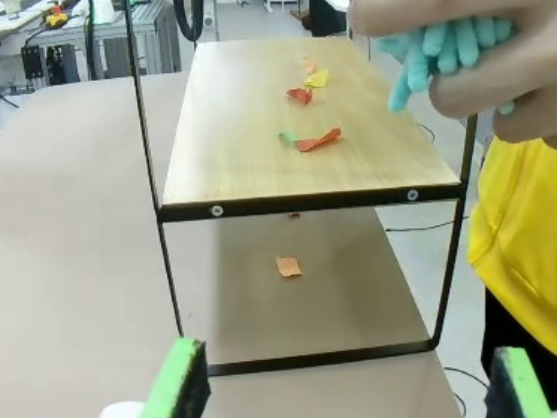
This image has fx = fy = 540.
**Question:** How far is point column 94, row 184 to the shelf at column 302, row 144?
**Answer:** 398 millimeters

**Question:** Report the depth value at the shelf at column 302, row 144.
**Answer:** 401 millimeters

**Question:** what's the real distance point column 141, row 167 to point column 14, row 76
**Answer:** 2140 millimeters

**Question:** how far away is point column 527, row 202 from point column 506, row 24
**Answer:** 487 millimeters

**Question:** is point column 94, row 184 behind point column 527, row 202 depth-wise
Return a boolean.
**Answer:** true

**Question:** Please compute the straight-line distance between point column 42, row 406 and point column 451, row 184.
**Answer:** 357 millimeters

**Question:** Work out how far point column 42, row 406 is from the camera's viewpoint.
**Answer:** 391 millimeters

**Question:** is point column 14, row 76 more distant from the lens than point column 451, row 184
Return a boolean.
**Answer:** true

